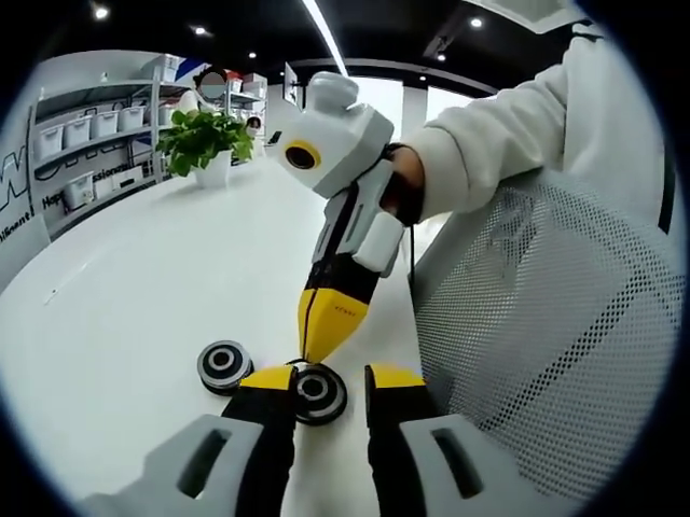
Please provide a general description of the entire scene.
Two round black and silver parts rest on a white table, and a hand-held gripper with yellow tips reaches down to one of them while the camera's own gripper jaws appear in the foreground. A person in a white long-sleeved top holds the other gripper, and a grey mesh surface is visible on the right. In the background are a potted plant and shelves holding white bins.

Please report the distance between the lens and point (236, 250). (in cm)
31.1

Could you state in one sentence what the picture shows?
The picture shows a person using a white, grey and yellow hand-held gripper at one of two round black and silver parts on a white table, viewed from between the jaws of another gripper.

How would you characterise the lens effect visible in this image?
The image shows strong wide-angle distortion, with dark, rounded corners.

